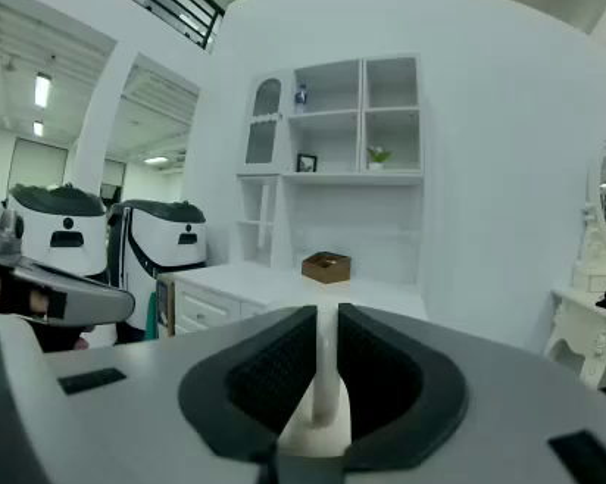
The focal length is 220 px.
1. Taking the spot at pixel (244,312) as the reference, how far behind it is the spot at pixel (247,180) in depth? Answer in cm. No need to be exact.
44
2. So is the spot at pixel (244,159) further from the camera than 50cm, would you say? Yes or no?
yes
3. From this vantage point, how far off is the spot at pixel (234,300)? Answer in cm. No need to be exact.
79
